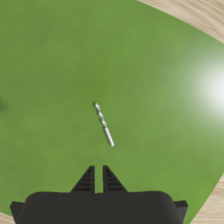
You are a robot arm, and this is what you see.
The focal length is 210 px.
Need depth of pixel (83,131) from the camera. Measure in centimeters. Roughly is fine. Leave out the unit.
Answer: 27
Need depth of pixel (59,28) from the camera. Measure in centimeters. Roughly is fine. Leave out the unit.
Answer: 23
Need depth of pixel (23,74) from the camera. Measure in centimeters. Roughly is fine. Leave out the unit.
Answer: 24
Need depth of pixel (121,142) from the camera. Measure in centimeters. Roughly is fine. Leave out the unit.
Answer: 28
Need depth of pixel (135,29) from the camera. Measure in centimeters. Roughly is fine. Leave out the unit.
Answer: 24
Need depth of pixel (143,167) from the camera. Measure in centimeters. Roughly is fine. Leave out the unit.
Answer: 29
